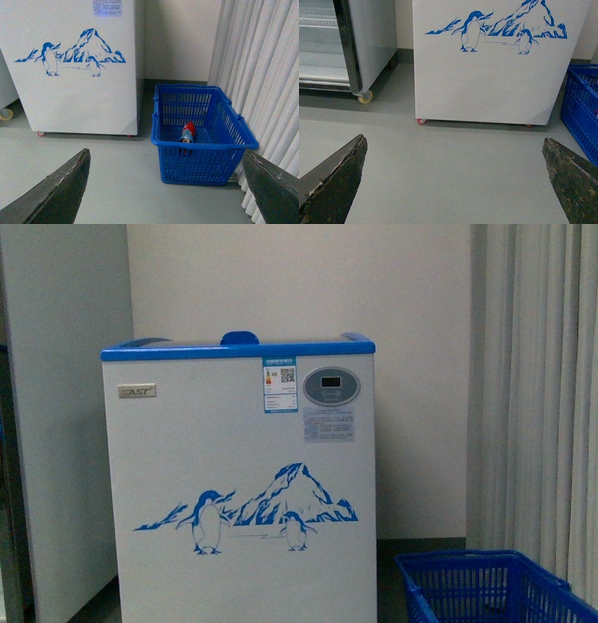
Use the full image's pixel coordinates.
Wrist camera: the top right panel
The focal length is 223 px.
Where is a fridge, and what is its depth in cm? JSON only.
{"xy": [490, 44], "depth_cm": 67.3}
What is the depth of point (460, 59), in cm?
70.8
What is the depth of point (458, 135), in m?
0.841
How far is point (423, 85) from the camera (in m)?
0.771
